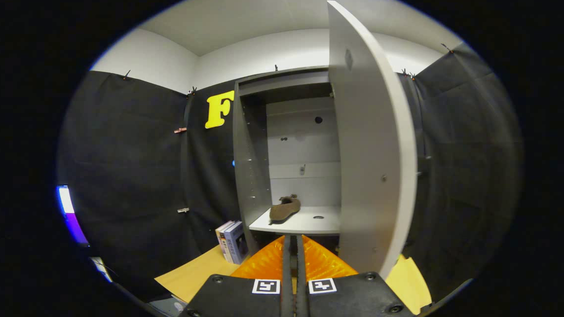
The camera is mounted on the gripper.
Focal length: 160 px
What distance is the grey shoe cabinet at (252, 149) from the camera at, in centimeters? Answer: 63.6 cm.
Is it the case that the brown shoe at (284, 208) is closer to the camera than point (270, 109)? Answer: Yes.
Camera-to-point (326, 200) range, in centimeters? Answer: 73.0 cm.
